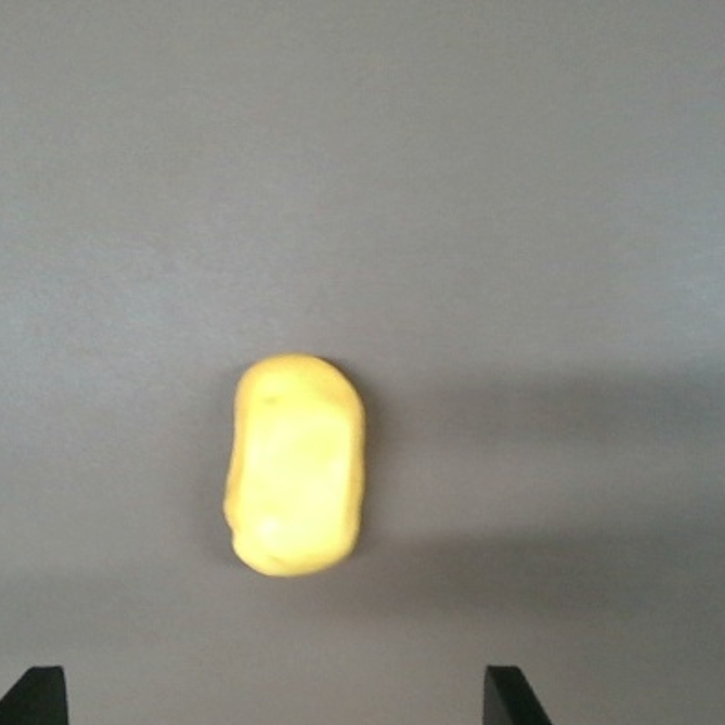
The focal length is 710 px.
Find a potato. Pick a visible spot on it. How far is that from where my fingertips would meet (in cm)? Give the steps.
Where the fingertips would meet: pixel (275, 713), depth ≈ 16.4 cm
Potato: pixel (296, 464), depth ≈ 27.6 cm
Forward = object depth − fingertip depth = 27.6 − 16.4 = 11.2 cm
Right of the fingertips ≈ 0.2 cm
Down from the fingertips ≈ -5.5 cm
Straight-line distance = √(forward² + right² + down²) = √(11.2² + 0.2² + (-5.5)²) = 12.5 cm
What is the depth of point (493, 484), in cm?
31.8
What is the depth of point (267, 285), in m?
0.318
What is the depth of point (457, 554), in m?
0.323
